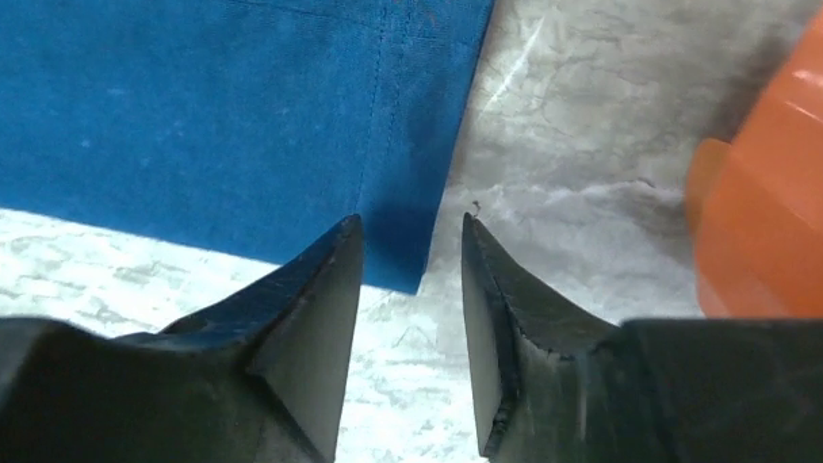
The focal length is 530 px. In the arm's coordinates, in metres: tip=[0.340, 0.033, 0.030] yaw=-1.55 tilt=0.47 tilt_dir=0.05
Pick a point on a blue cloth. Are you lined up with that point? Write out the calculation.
Blue cloth: pixel (236, 30)
Where the gripper would land: (413, 199)
Offset right in the image ≈ -0.048 m
Offset up in the image ≈ 0.052 m
Image right, in the arm's axes = (cos(yaw), sin(yaw)) = (cos(-1.55), sin(-1.55)) = (0.021, -1.000)
Image up, in the arm's axes = (-sin(yaw), cos(yaw)) = (1.000, 0.021)
Move = offset right · image right + offset up · image up = -0.048 · (0.021, -1.000) + 0.052 · (1.000, 0.021) = (0.051, 0.049) m
New position = tip + move = (0.340, 0.033) + (0.051, 0.049) = (0.391, 0.082) m
Length of the move = √(0.051² + 0.049²) = 0.071 m
Lined up (within 0.02 m)? 0.071 ≥ 0.02, so no
